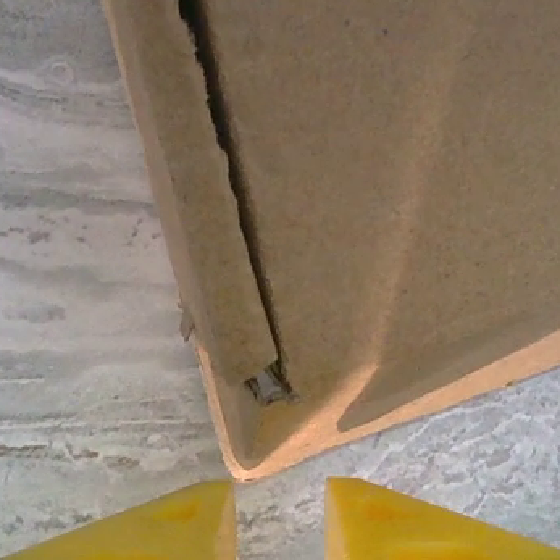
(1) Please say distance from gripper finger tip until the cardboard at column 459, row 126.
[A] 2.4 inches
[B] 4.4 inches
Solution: [A]
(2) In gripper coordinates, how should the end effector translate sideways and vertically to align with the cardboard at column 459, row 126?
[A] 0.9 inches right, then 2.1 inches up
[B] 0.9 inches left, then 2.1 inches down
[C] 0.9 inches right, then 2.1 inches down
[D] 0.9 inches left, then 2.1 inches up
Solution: [A]
